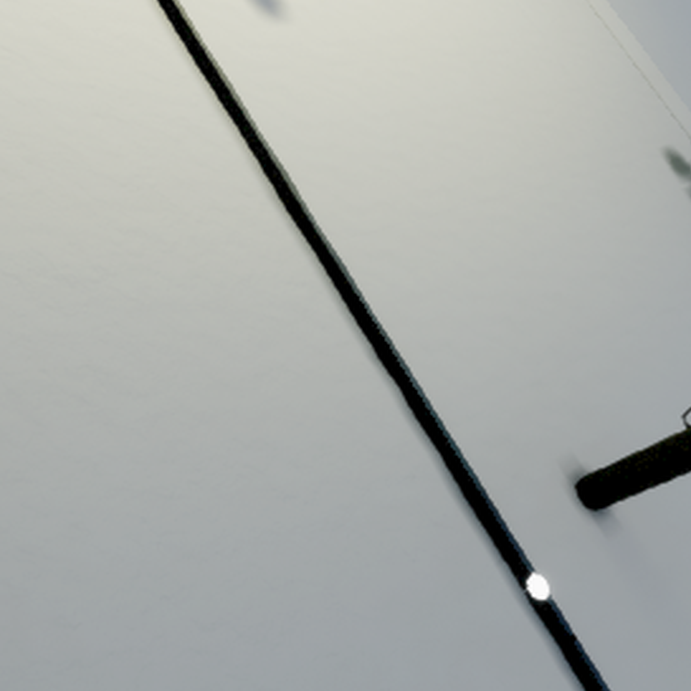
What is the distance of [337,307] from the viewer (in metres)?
4.69

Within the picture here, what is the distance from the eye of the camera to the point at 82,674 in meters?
2.94

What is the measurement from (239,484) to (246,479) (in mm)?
51

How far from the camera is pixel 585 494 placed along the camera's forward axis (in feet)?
15.6

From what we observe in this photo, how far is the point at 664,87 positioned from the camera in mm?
8389

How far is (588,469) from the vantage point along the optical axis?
16.2 ft

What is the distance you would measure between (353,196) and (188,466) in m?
2.15

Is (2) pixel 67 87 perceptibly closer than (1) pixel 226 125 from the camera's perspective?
Yes

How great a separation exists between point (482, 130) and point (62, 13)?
3071 mm

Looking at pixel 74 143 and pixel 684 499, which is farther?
pixel 684 499

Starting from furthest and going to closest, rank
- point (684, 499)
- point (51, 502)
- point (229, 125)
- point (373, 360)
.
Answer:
point (684, 499) > point (229, 125) > point (373, 360) > point (51, 502)

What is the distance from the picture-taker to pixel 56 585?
3.05 meters

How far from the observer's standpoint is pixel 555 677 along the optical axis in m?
4.22

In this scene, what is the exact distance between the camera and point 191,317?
160 inches

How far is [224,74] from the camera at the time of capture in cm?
516

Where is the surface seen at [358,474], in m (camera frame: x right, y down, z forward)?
(0.05, 0.68, 4.16)

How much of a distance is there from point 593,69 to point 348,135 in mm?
3531

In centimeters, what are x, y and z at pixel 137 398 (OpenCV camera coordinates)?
(-98, 25, 367)

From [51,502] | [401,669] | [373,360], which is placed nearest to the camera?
[51,502]

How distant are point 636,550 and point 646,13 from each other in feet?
24.3

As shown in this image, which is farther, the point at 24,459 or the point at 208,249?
the point at 208,249

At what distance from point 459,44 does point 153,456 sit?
15.0 ft

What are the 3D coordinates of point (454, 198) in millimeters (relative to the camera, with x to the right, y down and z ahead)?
(694, -961, 5595)
